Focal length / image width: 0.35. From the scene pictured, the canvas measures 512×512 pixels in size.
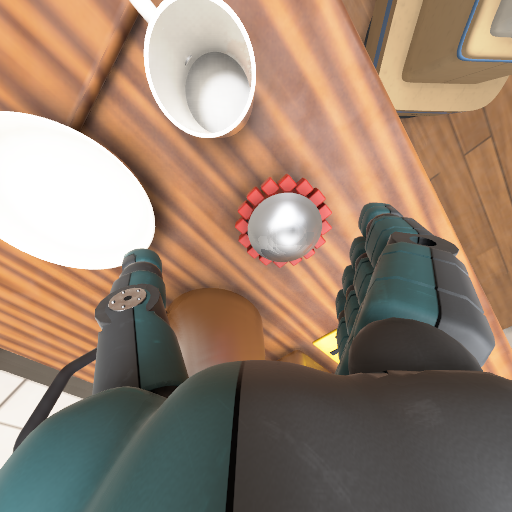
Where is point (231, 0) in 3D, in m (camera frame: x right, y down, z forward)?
(-0.023, -0.237, 0.182)

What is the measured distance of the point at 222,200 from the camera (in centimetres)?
27.4

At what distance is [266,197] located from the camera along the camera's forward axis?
22.3 cm

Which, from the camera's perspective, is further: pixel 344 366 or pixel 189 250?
pixel 189 250

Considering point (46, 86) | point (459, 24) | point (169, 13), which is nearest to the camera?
point (169, 13)

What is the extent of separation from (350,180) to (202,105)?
7.94 inches

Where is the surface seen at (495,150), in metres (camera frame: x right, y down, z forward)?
(1.289, -0.568, 1.055)

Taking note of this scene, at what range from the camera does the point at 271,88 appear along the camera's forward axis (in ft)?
0.701

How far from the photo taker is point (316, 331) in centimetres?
41.1

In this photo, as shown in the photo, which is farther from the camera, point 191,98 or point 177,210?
point 177,210

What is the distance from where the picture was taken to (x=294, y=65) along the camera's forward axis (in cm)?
20.5

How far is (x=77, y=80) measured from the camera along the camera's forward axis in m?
0.196

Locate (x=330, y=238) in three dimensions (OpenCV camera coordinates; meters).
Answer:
(0.116, -0.027, 0.304)

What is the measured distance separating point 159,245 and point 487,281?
226.9 cm

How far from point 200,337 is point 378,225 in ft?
0.771

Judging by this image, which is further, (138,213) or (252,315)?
(252,315)

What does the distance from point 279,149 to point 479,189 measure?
160.1 centimetres

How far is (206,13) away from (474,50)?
81.2cm

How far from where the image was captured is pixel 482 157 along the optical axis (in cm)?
107.1

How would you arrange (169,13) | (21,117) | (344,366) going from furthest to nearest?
(21,117) > (169,13) > (344,366)

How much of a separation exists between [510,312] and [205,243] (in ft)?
8.757

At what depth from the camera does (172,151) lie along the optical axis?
0.798 ft

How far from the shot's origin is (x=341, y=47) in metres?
0.198
